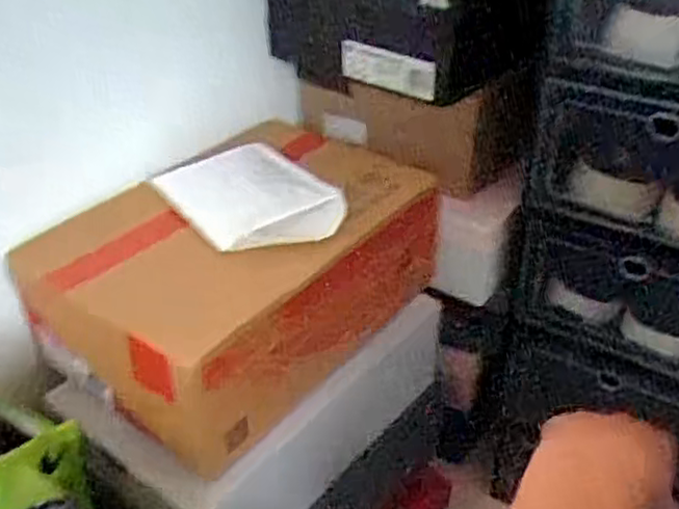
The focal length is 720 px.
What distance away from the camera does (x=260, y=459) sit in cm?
59.4

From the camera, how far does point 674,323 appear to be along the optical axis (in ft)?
2.260

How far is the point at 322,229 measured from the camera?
2.080 feet

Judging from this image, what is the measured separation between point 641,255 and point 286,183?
33.8 cm

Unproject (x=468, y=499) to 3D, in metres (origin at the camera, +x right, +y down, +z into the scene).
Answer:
(0.151, 0.286, 0.840)

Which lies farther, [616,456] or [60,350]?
[60,350]

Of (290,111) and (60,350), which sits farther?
(290,111)

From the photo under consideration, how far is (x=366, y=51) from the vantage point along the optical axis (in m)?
0.676

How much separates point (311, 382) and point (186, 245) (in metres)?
0.167

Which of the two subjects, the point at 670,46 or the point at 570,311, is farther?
the point at 570,311

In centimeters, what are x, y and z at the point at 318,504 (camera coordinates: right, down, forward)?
(-2.0, 24.2, 69.9)

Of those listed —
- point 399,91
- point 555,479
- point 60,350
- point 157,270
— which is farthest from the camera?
point 399,91

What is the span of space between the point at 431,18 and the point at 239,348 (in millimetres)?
344

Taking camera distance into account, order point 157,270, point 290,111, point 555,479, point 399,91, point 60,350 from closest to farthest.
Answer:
1. point 555,479
2. point 157,270
3. point 60,350
4. point 399,91
5. point 290,111

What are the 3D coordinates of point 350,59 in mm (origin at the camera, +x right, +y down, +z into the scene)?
(11, -187, 690)

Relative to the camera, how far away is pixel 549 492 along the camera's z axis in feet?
1.086

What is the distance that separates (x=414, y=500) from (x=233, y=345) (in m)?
0.382

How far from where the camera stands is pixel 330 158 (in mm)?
729

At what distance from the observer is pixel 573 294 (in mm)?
760

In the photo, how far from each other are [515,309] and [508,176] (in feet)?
0.479

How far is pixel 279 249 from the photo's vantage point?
0.585m

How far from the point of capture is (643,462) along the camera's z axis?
0.339m

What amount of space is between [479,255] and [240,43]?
35.4 cm
